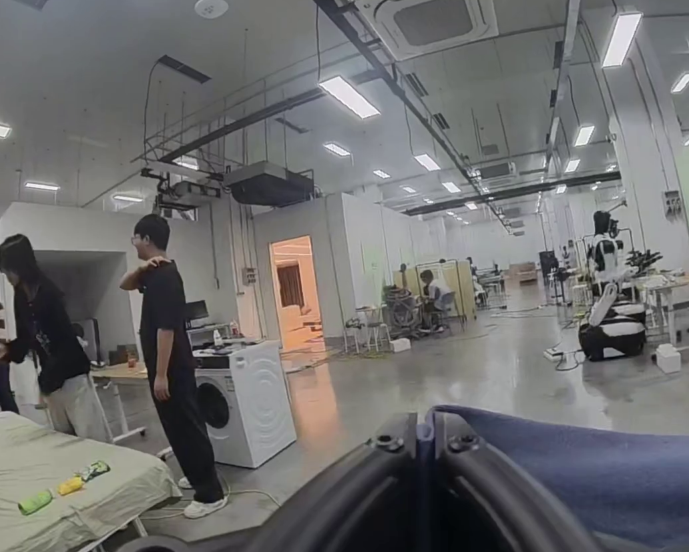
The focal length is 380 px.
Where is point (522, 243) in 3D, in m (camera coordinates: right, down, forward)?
(3.539, -0.648, 6.931)

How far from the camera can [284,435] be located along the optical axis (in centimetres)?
281.9

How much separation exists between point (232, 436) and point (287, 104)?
409.4 cm

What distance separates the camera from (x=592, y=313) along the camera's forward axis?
11.005 ft

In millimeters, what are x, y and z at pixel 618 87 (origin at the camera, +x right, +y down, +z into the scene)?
(4387, -3166, 4556)

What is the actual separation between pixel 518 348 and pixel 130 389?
594.7 centimetres

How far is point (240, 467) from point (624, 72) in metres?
7.422

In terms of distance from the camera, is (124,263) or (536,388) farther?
(124,263)

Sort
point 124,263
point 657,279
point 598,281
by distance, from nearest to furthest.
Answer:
point 657,279
point 598,281
point 124,263

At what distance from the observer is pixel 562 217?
21.344 ft

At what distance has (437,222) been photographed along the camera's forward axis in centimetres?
756.0

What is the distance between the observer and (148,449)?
9.560 ft

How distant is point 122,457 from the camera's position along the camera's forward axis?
1.432 meters

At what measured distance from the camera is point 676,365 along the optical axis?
2296mm

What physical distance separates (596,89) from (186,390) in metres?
7.374

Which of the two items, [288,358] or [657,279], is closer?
[657,279]

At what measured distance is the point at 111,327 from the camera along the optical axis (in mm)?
6391

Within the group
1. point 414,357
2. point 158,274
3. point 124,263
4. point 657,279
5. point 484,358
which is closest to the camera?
point 158,274

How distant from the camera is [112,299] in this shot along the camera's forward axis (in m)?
6.375

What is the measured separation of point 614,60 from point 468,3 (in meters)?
2.556

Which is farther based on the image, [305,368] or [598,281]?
[305,368]

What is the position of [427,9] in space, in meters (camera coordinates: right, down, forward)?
(0.572, -2.156, 2.500)

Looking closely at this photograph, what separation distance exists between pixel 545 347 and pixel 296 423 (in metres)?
3.220
